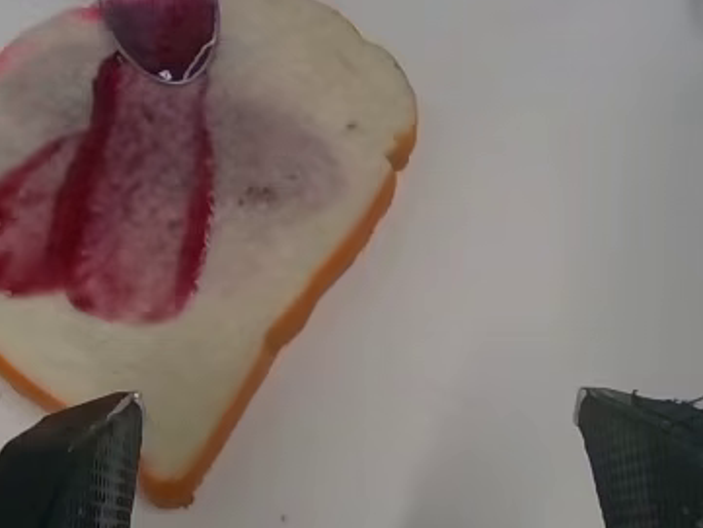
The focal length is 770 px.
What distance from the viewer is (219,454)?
15.7 cm

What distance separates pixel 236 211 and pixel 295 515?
72mm

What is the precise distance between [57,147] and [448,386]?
10.7 cm

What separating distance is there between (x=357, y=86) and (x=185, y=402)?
0.10m

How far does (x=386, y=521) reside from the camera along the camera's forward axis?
0.15 metres

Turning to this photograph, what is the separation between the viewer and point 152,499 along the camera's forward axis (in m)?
0.15

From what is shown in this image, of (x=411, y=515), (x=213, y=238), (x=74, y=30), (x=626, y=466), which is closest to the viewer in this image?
(x=626, y=466)

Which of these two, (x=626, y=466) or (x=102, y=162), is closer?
(x=626, y=466)

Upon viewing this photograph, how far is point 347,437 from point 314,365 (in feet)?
0.06

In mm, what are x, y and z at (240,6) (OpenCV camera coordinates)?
(-31, -70, 219)

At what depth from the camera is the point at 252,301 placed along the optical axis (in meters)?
0.17

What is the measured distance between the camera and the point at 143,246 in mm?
173

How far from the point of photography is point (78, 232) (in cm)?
17.1

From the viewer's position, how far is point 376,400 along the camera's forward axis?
6.70 inches

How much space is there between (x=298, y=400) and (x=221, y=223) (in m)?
0.05

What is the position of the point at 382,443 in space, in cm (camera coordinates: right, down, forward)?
(0.7, 3.9, 16.4)

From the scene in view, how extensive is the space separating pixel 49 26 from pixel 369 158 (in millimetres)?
93

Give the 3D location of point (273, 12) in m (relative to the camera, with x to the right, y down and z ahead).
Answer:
(-0.022, -0.068, 0.219)

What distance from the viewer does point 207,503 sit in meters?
0.15

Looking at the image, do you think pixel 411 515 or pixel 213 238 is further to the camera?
pixel 213 238

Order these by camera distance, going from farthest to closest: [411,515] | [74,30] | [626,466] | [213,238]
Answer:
[74,30]
[213,238]
[411,515]
[626,466]

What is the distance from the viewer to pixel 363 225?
0.619ft

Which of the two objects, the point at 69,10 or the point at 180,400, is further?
the point at 69,10
